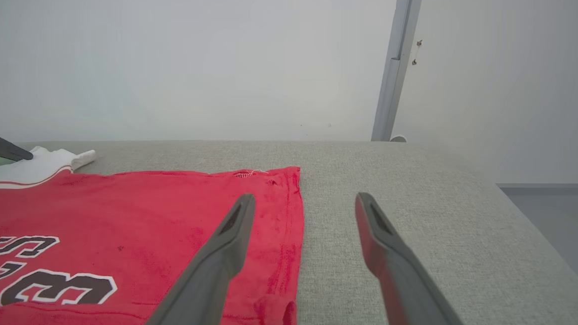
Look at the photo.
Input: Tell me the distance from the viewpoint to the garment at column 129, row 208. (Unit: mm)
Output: 267 mm
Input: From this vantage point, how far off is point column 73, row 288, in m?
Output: 0.194 m
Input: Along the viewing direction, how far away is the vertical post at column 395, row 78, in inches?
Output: 20.4 in
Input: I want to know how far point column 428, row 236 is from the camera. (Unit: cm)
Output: 23.8 cm
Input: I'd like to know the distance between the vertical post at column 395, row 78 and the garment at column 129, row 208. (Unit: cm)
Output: 52.3 cm
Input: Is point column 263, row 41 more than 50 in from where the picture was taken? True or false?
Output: false
